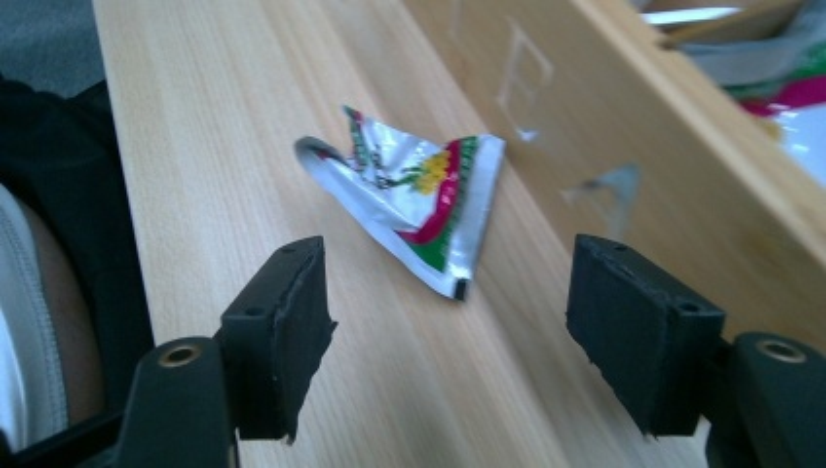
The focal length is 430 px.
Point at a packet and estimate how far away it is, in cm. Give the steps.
Pixel: (413, 186)
Opposite edges: (316, 179), (485, 220)
Span in the image = √((485 - 316)² + (220 - 179)²) = 174 px
Physical span ≈ 6.3 cm
Depth = focal length × physical span / span in the image = 430 × 6.3 / 174 = 15.6 cm
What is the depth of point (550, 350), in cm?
14.1
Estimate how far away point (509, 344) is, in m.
0.142
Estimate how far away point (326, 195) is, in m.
0.170
